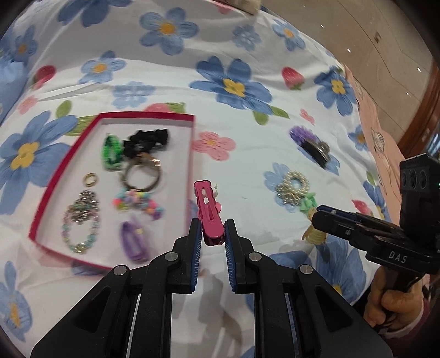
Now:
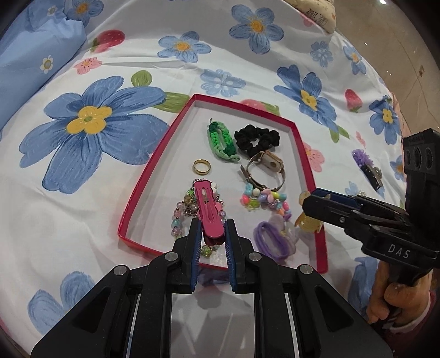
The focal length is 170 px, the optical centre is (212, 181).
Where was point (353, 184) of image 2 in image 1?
[281, 166]
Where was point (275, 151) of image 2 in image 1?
[165, 149]
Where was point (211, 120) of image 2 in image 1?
[107, 135]
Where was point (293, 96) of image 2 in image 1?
[213, 87]
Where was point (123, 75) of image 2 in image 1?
[51, 109]
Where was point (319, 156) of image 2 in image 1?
[227, 143]
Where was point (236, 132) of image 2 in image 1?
[124, 141]
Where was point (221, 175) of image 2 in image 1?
[104, 183]
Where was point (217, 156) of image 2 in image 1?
[105, 167]
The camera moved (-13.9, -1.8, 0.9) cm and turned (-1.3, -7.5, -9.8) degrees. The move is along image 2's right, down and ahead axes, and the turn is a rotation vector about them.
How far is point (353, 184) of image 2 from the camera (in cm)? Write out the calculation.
Same point in image 1: (281, 166)
Lens distortion: too large to triangulate
Estimated depth ≈ 28.7 cm
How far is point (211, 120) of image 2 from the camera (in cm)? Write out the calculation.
Same point in image 1: (107, 135)
Lens distortion: too large to triangulate
Estimated depth ≈ 28.1 cm
